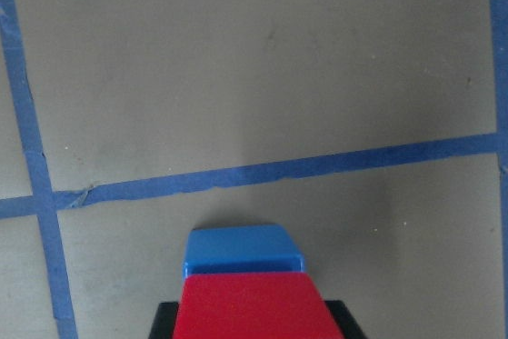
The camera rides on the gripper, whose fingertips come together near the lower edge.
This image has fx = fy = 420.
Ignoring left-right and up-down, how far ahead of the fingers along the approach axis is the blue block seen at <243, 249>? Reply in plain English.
The along-axis distance from the fingertips to the blue block seen at <243, 249> works out to 2.5cm.
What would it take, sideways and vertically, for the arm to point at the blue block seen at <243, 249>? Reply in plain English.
To aim the arm at the blue block seen at <243, 249>, jog it 0.2cm to the left and 2.3cm up.
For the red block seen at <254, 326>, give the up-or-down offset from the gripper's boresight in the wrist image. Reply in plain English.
Relative to where the jaws point in the wrist view, the red block seen at <254, 326> is 1.7cm up.
